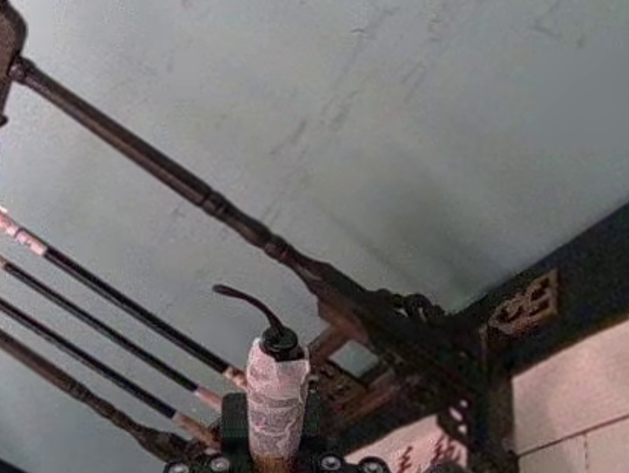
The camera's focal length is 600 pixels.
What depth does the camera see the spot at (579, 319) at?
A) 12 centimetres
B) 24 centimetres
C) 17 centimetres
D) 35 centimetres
D
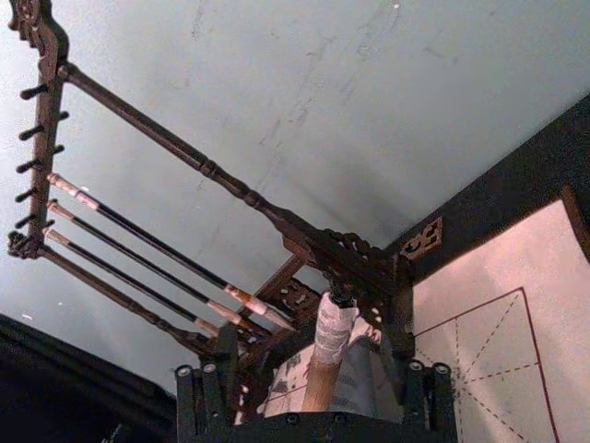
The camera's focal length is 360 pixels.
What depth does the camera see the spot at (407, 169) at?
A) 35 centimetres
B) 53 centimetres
A
